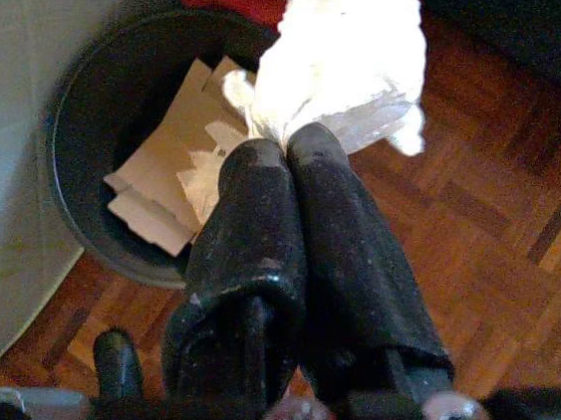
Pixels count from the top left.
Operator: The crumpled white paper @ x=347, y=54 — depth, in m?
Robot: Looks like 0.109 metres.
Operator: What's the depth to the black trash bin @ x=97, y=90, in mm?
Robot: Around 444 millimetres.
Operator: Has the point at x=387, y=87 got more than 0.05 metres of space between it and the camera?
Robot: yes
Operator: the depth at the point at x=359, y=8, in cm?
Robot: Its depth is about 11.3 centimetres.
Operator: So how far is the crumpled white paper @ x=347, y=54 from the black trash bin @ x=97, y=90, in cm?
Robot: roughly 41.4 centimetres
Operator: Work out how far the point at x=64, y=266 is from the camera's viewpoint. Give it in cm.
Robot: Roughly 65.4 centimetres from the viewpoint.
